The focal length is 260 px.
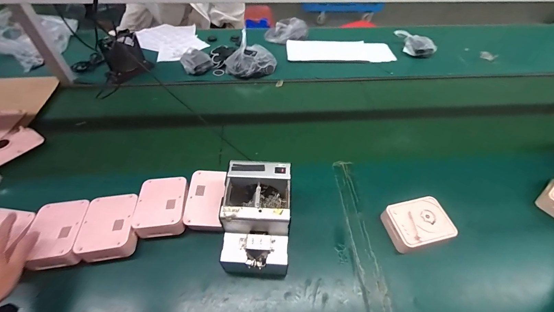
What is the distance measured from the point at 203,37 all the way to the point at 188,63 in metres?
0.295

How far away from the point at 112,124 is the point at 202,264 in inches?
22.09

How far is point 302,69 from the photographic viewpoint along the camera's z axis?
101.7 cm

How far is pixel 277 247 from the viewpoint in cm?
48.6

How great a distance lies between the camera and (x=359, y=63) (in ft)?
3.433

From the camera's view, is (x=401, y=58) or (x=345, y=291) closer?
(x=345, y=291)

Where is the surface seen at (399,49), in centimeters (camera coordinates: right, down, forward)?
(51.2, -44.6, 109.5)

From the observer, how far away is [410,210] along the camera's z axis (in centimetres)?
57.7

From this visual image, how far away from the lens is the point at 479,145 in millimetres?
743

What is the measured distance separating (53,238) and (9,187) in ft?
0.956

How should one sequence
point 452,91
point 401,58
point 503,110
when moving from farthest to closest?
point 401,58, point 452,91, point 503,110

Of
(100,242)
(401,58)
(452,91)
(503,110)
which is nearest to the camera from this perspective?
(100,242)

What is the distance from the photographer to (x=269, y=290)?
0.515m

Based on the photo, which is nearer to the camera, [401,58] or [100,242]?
[100,242]

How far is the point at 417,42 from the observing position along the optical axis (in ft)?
3.514

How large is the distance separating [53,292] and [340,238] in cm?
62.7

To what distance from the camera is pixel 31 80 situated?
872 mm

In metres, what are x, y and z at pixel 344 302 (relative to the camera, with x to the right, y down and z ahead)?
(0.130, 0.283, 0.504)

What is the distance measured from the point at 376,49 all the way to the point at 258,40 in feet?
1.645

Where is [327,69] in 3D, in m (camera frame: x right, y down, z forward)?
(0.197, -0.336, 1.023)

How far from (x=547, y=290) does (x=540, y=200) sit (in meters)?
0.202

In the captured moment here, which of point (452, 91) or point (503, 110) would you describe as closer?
point (503, 110)

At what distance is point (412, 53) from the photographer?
1.067 meters
